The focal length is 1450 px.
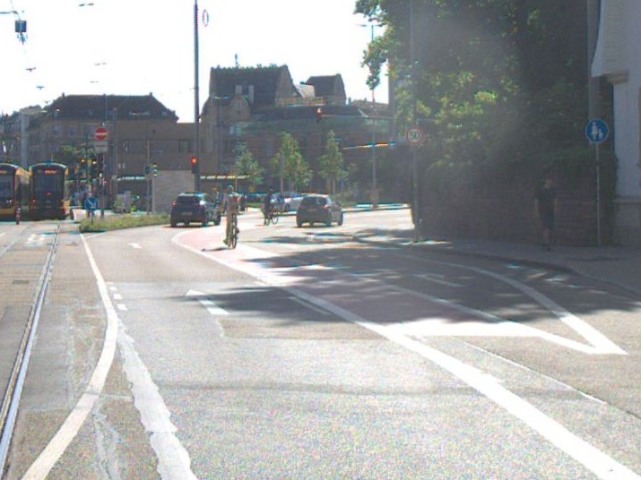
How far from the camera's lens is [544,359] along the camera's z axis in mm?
14110

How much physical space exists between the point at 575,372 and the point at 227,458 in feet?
18.2

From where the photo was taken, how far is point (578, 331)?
17112mm

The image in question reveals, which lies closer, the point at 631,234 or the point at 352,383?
the point at 352,383

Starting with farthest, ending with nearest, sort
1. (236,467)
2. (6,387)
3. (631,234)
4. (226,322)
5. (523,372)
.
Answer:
(631,234) > (226,322) > (523,372) > (6,387) > (236,467)

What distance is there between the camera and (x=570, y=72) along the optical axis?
4697cm

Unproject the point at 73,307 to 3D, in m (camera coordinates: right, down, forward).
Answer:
(-3.34, 0.88, 19.37)

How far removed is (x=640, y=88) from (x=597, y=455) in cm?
2924

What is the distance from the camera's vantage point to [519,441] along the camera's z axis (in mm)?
9570

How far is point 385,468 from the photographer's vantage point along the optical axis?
8391 millimetres

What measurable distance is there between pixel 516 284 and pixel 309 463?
16931 millimetres

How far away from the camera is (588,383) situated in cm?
1251

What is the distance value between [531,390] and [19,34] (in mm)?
27438

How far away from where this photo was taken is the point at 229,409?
34.1 feet

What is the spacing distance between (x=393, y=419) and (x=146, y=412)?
1733mm

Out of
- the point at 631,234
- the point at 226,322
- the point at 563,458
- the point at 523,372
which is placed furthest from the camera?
the point at 631,234

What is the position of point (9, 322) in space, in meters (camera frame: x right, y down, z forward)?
(-3.78, 0.96, 17.41)

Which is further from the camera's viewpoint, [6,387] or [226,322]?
[226,322]

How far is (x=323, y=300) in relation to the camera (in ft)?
69.1

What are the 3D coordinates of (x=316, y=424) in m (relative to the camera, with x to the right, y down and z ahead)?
(-0.03, 1.19, 9.83)

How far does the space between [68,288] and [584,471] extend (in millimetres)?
15829

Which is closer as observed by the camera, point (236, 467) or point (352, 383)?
point (236, 467)

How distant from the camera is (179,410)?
33.4 feet
